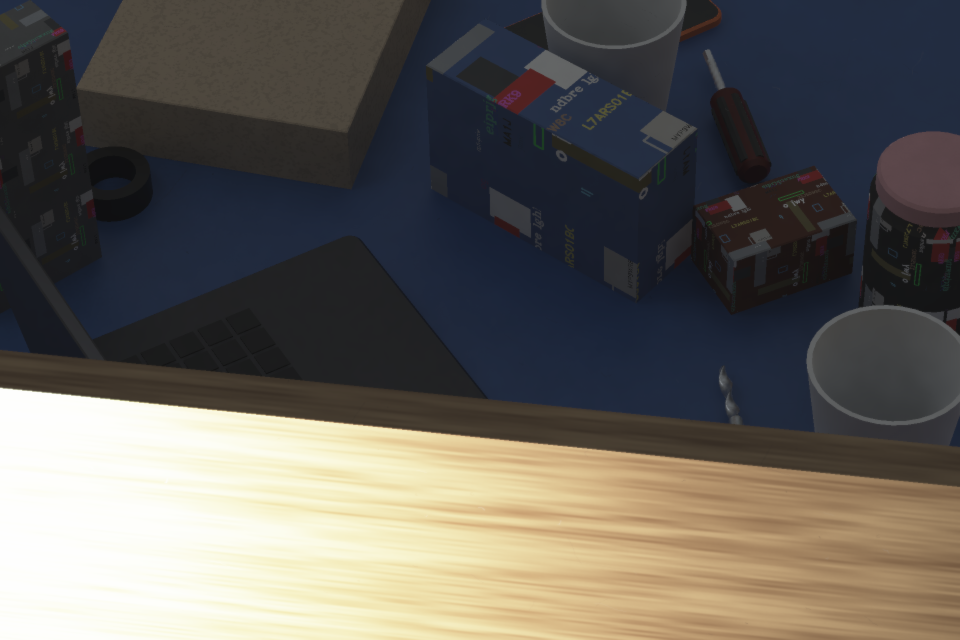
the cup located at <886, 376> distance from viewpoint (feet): 5.8
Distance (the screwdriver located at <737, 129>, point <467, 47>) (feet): 0.6
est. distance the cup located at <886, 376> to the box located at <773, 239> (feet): 0.4
